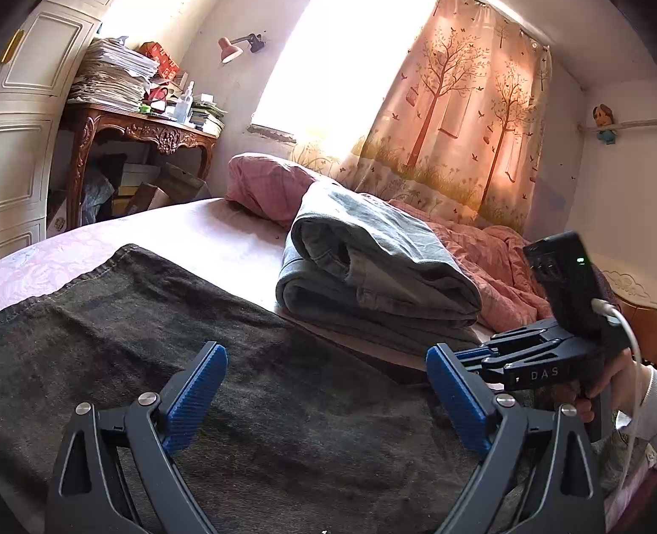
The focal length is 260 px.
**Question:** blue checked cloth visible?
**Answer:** No

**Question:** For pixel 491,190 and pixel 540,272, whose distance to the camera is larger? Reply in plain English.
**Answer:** In this photo, of pixel 491,190 and pixel 540,272, the more distant one is pixel 491,190.

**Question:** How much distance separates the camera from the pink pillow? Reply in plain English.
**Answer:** The z-distance from the camera to the pink pillow is 577 mm.

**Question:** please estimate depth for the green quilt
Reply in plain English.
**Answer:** There isn't a green quilt in this view.

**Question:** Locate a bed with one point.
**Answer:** 207,230

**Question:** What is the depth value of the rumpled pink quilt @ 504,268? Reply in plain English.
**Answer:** The distance from the camera to the rumpled pink quilt @ 504,268 is 848 mm.

